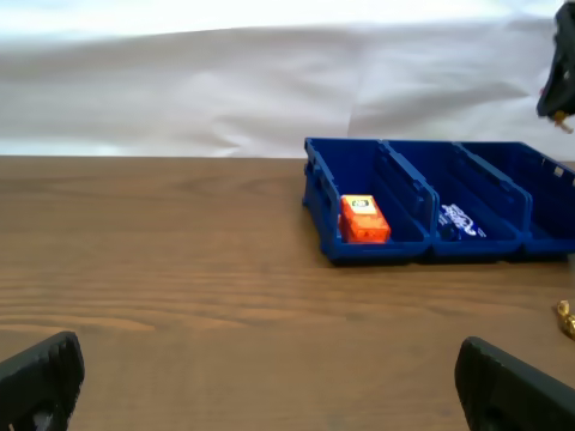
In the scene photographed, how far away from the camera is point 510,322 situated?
36.0 cm

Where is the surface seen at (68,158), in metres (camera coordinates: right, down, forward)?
(-0.334, -0.087, 0.569)

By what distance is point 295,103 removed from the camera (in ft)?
1.921

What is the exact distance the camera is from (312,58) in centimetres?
55.2

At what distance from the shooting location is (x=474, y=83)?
61.3 cm

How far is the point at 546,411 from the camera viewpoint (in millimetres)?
66

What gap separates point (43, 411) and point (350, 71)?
0.568 m

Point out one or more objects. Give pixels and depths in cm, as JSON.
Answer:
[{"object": "tray", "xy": [449, 205], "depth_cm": 51.2}]

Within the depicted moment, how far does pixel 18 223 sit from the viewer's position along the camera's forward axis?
418 millimetres

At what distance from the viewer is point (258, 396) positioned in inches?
10.70

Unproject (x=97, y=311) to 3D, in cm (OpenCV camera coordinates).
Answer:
(-16.3, 8.3, 32.2)

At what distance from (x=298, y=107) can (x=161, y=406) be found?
45.6 centimetres

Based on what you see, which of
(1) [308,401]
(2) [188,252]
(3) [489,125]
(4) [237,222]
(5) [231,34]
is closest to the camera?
(1) [308,401]

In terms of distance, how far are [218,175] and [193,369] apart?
331 mm

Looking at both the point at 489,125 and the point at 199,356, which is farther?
the point at 489,125

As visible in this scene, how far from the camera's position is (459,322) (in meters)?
0.355

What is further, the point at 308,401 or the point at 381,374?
the point at 381,374

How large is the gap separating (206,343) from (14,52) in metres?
0.479
